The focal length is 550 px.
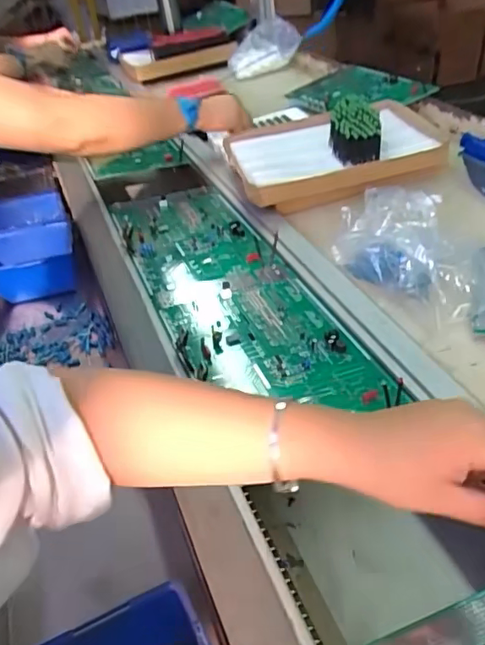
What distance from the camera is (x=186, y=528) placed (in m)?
0.403

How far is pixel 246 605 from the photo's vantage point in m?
0.347

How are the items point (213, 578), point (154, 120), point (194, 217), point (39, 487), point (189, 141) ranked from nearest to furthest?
point (39, 487) → point (213, 578) → point (194, 217) → point (154, 120) → point (189, 141)

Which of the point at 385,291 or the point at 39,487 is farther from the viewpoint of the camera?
the point at 385,291

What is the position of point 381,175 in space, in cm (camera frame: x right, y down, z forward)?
(21.9, -22.6, 88.0)

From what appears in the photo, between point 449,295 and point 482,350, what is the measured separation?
7.1 centimetres

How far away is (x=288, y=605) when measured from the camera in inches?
13.73

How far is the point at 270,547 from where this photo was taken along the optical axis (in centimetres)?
39.3

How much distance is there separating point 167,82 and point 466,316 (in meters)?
1.644

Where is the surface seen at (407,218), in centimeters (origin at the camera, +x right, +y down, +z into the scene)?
(21.1, -13.0, 70.7)

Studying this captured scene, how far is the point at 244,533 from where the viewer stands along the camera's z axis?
397 millimetres

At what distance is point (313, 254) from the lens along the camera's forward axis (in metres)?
0.788

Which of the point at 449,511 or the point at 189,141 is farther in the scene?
the point at 189,141

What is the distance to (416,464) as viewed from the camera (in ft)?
0.932

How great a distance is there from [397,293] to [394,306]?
0.019 metres

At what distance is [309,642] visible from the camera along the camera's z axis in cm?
32.8

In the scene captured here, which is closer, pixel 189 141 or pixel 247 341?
pixel 247 341

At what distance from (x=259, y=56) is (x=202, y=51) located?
22.8cm

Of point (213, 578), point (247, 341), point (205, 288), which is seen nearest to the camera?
point (213, 578)

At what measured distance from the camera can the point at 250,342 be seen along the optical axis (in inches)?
24.44

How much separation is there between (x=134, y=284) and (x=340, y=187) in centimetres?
35.7

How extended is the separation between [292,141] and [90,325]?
51.8cm

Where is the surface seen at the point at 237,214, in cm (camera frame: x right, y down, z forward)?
(-0.5, -17.0, 91.4)
